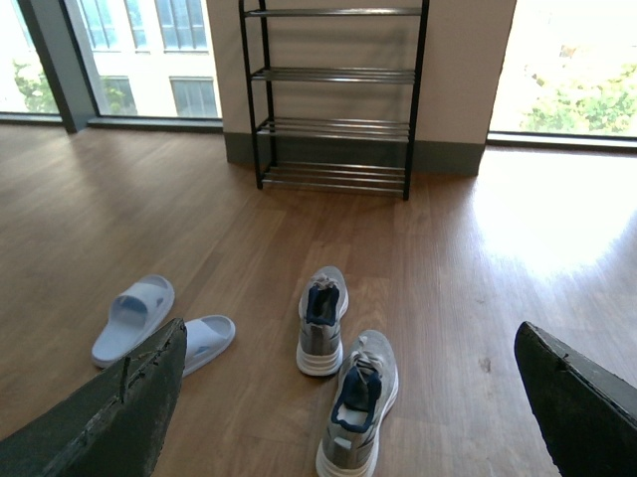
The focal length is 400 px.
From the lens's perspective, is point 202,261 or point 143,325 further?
point 202,261

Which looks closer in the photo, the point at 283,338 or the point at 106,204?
the point at 283,338

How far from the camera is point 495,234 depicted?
1.120m

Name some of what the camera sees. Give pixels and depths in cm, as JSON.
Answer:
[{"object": "sneakers", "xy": [320, 320], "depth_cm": 66.9}]

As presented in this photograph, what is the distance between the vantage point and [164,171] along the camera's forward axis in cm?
151.5

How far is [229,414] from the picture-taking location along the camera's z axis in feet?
2.197

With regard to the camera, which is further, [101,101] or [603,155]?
[101,101]

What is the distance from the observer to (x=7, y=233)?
1142mm

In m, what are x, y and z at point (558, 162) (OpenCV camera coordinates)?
(0.954, -0.321, 1.561)

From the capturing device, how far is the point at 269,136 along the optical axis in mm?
1526

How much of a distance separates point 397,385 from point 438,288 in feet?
1.004

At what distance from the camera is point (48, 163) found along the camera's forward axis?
158.9cm

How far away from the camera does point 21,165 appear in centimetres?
156.9

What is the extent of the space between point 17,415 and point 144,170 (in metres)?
1.043

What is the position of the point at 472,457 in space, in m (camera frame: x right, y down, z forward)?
(0.233, 0.326, 0.596)

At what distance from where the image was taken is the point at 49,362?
758 millimetres

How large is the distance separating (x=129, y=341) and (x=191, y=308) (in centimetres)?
14.5

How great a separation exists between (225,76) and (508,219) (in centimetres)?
107.3
